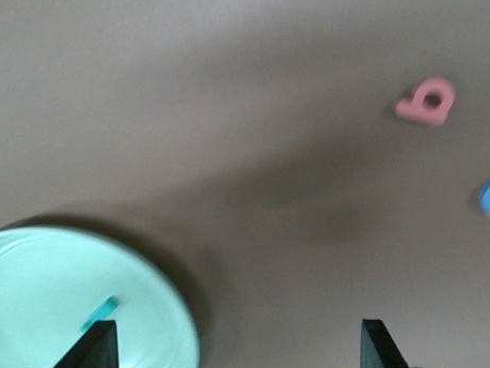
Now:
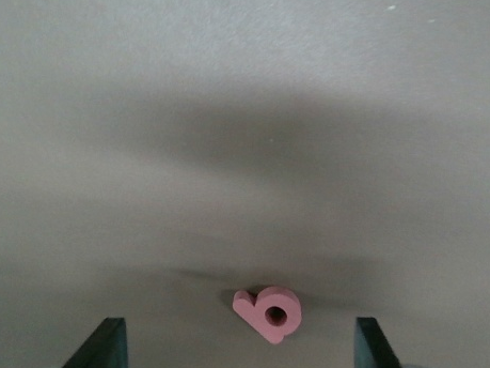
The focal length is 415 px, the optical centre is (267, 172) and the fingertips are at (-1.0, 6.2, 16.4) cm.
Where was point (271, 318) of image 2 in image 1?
[429, 105]
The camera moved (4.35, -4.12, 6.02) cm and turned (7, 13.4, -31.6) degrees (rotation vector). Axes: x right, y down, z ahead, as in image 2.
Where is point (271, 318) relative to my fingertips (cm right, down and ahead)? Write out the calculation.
In image 1: (429, 105)
Lens distortion: small
With the camera's turn undone = (429, 105) rotated by (-7, -13.4, 31.6) degrees = (326, 220)
Disparity in y = 220 − 318 = -98 px
Pixels from centre = 220 − 172 = 48 px
Depth = (focal length × move down − pixels from centre × move ahead) ÷ disparity = (415 × (-4.12) − 48 × 6.02) ÷ (-98) = (-1709.8 − 288.96) ÷ (-98) = -1998.76 ÷ (-98) = 20.4 cm
Right of the camera = (x − centre x) × depth ÷ focal length = (271 − 267) × 20.4 ÷ 415 = 0.2 cm
Down from the camera = (y − centre y) × depth ÷ focal length = (318 − 172) × 20.4 ÷ 415 = 7.2 cm
From the fingertips = (right, down, depth) − fingertips = (0.2, 7.2, 20.4) − (-1.0, 6.2, 16.4) = (1.2, 1.0, 4.0) cm
Is that point where the fingertips would close? no
